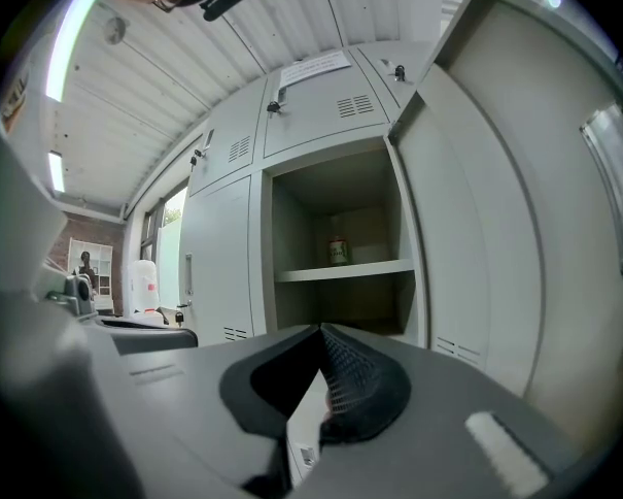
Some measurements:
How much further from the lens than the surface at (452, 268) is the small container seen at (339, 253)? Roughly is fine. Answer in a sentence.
The small container seen at (339, 253) is farther by 41 cm.
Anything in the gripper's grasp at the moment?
No, it looks empty
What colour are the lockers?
The lockers are light grey.
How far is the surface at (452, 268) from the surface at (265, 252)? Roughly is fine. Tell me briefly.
Around 28 cm.
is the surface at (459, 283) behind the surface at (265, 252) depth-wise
no
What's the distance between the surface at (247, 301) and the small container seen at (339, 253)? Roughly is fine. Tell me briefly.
Somewhere around 36 cm.
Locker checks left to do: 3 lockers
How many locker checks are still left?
3 lockers
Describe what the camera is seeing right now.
A wide-angle view past the gripper shows a bank of light grey metal lockers, one of them open with a small container on its shelf, in a room with strip lights and a window on the left.
